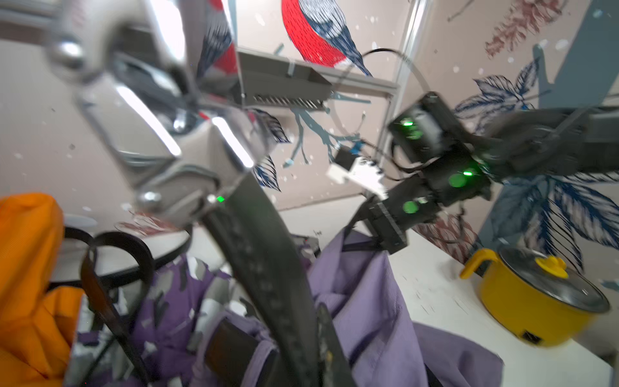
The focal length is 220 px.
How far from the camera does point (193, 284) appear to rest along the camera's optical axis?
358 mm

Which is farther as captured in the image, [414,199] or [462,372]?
[462,372]

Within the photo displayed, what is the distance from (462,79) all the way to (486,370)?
66.0 cm

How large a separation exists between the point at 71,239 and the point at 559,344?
102.8cm

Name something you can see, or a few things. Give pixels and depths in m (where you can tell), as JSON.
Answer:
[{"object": "yellow pot", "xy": [535, 302], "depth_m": 0.421}, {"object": "black belt", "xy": [268, 268]}]

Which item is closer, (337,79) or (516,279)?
(516,279)

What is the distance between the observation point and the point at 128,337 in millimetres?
265

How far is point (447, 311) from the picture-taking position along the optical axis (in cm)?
48.7

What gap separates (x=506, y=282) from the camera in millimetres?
463

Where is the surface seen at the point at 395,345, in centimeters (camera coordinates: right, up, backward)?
(8.9, -14.7, -22.0)

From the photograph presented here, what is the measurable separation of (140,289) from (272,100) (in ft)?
1.33

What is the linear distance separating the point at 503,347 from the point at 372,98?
73.2 centimetres

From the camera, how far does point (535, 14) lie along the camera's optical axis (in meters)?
0.49

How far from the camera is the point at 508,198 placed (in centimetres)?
57.4

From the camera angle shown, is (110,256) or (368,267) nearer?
(368,267)

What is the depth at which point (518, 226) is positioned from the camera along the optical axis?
56.8 centimetres

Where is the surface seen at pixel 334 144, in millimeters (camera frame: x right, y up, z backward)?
(99, 156, -810)

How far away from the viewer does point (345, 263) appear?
32.1cm
